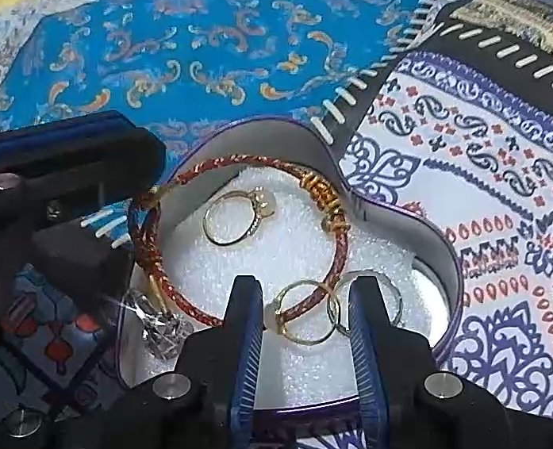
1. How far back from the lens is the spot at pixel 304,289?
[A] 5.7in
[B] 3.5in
A
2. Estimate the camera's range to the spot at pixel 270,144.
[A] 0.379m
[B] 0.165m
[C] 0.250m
B
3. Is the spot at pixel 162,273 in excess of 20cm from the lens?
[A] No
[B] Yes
A
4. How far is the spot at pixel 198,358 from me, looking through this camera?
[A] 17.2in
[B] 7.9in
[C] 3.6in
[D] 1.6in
C
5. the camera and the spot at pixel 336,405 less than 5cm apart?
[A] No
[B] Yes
A
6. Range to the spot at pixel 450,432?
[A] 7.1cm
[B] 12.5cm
A
